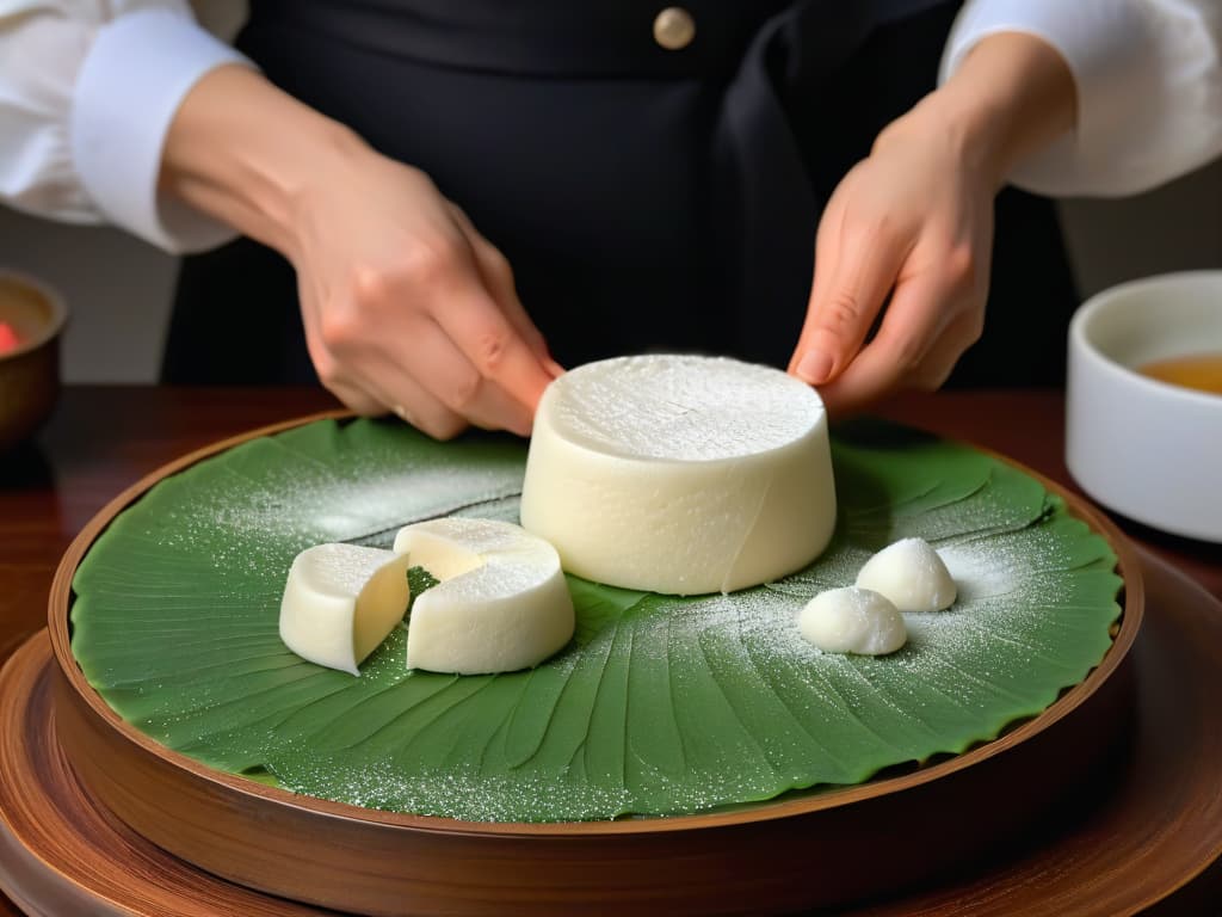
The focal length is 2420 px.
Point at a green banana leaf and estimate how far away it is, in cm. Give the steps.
Position in the image: (622, 654)
Endpoints: (72, 640), (1106, 640)
Size in the image = 1106 - 72 = 1034 px
True size ≈ 40.0 cm
Depth = focal length * true size / size in the image = 2420 * 40.0 / 1034 = 93.6 cm
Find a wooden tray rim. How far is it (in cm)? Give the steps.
Position in the image: (575, 828)
Endpoints: (55, 659), (1081, 703)
Size in the image = sqrt((1081 - 55)^2 + (703 - 659)^2) = 1027 px
True size ≈ 37.3 cm
Depth = focal length * true size / size in the image = 2420 * 37.3 / 1027 = 87.9 cm
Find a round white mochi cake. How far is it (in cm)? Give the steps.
Position in the image: (680, 474)
Endpoints: (526, 465), (832, 481)
Size in the image = sqrt((832 - 526)^2 + (481 - 465)^2) = 306 px
True size ≈ 12.7 cm
Depth = focal length * true size / size in the image = 2420 * 12.7 / 306 = 100.4 cm
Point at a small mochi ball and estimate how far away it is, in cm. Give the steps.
Position in the image: (853, 622)
Endpoints: (798, 615), (907, 629)
Size in the image = sqrt((907 - 798)^2 + (629 - 615)^2) = 110 px
True size ≈ 4.3 cm
Depth = focal length * true size / size in the image = 2420 * 4.3 / 110 = 94.6 cm
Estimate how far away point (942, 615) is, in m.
0.970
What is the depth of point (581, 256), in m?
1.321
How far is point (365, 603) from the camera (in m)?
0.932
